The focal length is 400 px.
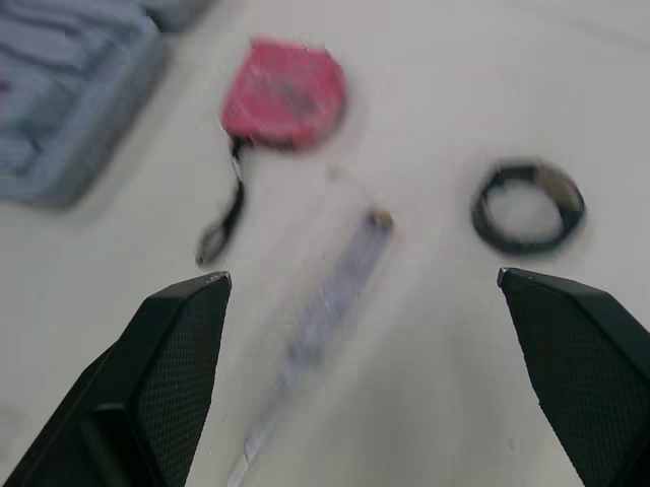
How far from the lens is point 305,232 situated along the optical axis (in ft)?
0.617

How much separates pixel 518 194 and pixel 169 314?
16.2 cm

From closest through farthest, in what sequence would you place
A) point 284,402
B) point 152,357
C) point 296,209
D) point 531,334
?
point 152,357 → point 531,334 → point 284,402 → point 296,209

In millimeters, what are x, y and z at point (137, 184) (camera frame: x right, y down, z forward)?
(-101, -33, 211)

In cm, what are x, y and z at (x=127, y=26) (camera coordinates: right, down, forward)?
(-11.9, -13.1, 23.5)

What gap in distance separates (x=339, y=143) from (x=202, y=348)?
0.496 ft

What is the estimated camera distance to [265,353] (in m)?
0.166

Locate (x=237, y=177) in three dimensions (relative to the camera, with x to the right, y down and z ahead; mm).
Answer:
(-45, -35, 201)

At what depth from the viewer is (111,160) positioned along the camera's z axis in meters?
0.219

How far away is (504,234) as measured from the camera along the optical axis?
0.548 feet

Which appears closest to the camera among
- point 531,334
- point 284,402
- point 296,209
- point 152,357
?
point 152,357

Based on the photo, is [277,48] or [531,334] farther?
[277,48]

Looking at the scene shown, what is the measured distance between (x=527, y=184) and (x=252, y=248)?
13.0 cm

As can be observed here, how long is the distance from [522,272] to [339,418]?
91 millimetres

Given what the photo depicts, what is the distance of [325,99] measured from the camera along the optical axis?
19.6 cm

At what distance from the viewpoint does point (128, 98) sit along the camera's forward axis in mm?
220

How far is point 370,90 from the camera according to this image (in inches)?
8.74

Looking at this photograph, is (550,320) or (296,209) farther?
(296,209)

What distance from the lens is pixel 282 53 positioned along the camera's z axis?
0.207m

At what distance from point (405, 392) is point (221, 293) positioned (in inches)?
3.33

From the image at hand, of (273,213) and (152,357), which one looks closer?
(152,357)

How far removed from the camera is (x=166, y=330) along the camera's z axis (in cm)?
6.5
